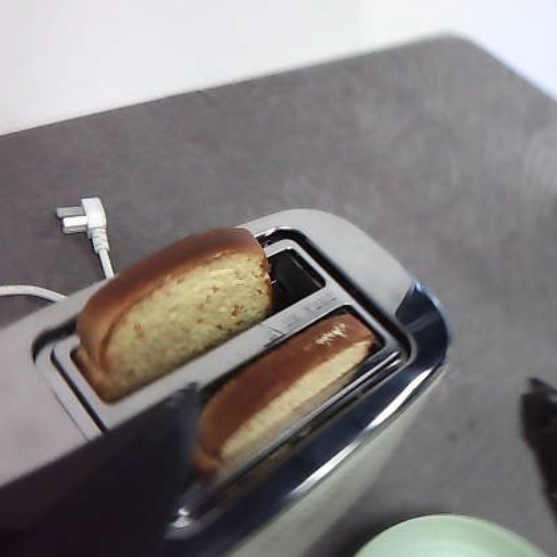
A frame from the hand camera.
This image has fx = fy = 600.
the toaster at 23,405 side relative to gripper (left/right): left
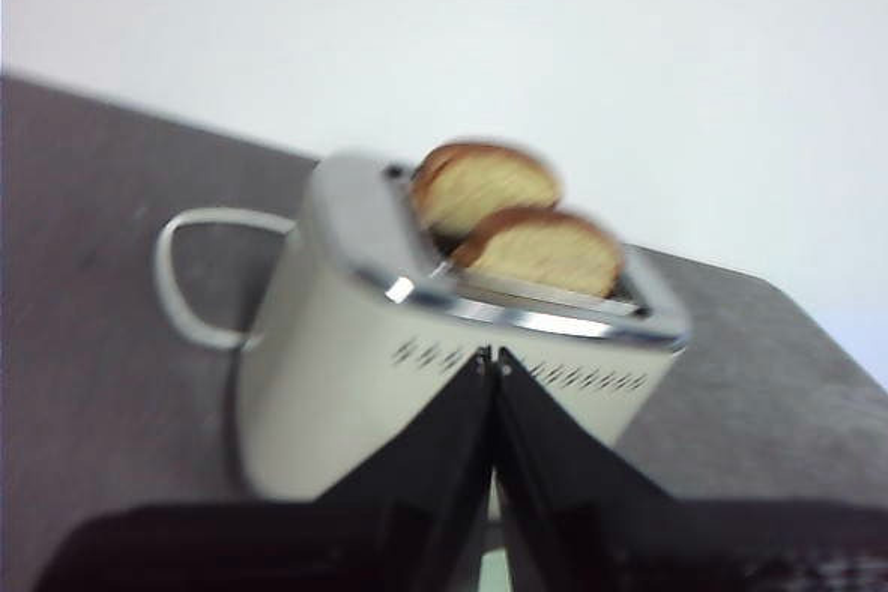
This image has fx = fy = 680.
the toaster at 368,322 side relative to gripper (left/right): left
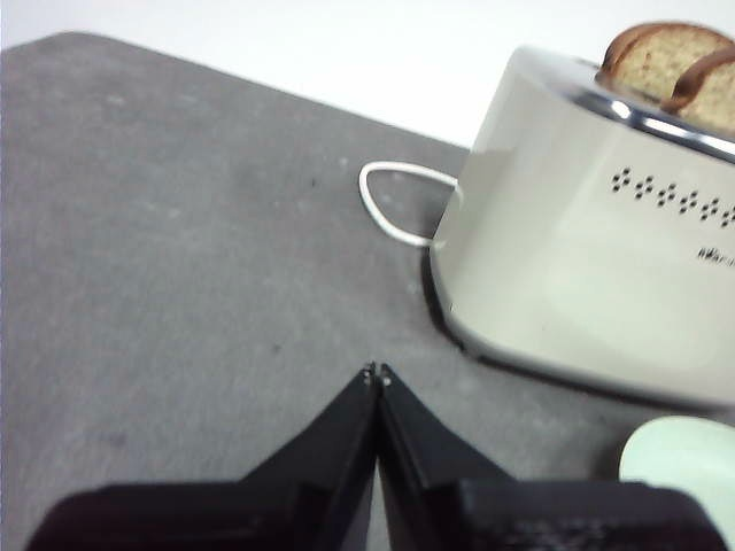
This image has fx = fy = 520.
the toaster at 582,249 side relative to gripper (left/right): right
